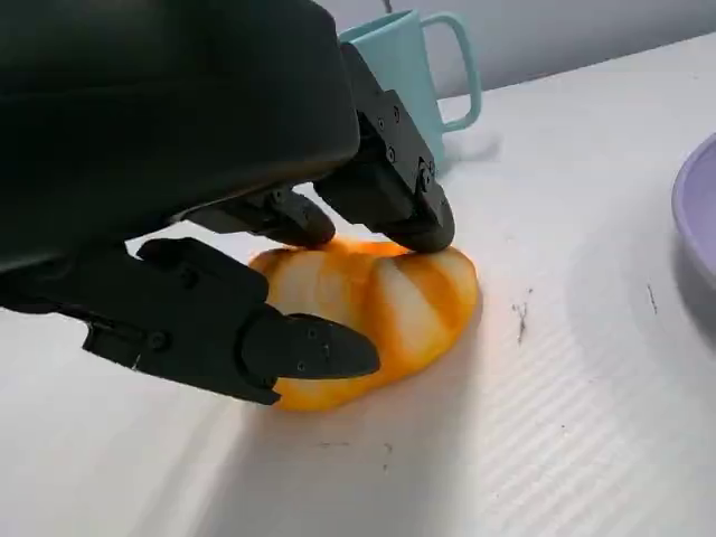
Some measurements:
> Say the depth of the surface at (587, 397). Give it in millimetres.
About 134 mm from the camera.
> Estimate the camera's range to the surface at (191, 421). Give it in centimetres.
Estimated at 18.8 cm.
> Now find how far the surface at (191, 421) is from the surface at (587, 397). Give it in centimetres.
About 15.4 cm, straight-line.
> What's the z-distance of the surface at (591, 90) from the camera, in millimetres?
Somewhere near 336 mm.
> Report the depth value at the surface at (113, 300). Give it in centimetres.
I'd say 7.8 cm.
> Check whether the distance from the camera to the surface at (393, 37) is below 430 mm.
yes
